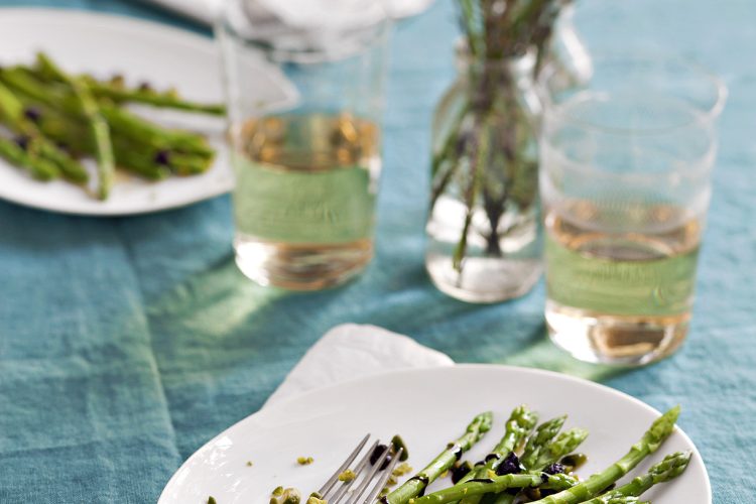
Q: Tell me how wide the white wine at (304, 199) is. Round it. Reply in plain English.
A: It measures about 6 cm.
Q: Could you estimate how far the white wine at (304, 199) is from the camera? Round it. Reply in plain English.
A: Roughly 77 cm.
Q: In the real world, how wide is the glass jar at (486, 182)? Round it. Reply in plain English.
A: That'd be about 5 cm.
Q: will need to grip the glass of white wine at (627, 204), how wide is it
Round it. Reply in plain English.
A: My estimate is 7 cm.
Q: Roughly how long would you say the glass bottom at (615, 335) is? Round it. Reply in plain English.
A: I make the glass bottom at (615, 335) about 6 cm.
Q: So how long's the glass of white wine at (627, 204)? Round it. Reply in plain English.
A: It's about 13 cm long.
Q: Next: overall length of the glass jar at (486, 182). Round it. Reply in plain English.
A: 10 cm.
